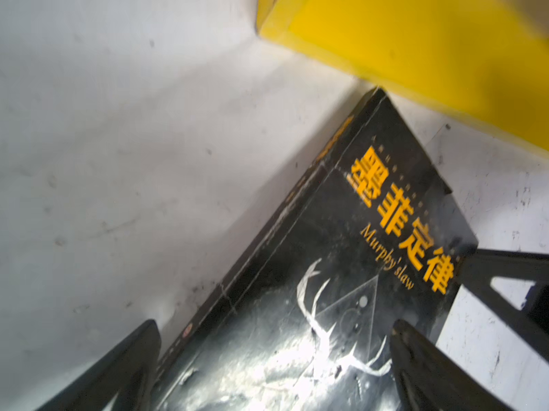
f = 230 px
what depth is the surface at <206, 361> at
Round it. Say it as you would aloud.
Ten centimetres
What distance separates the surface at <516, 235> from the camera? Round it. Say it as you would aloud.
Twenty-seven centimetres
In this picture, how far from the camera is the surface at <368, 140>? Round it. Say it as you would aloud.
Fourteen centimetres
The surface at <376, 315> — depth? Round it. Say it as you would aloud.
Fourteen centimetres
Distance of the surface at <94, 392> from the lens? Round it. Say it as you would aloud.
Six centimetres
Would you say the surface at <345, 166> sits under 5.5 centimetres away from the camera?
Nope
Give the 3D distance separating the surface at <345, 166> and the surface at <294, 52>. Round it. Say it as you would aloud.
Seven centimetres
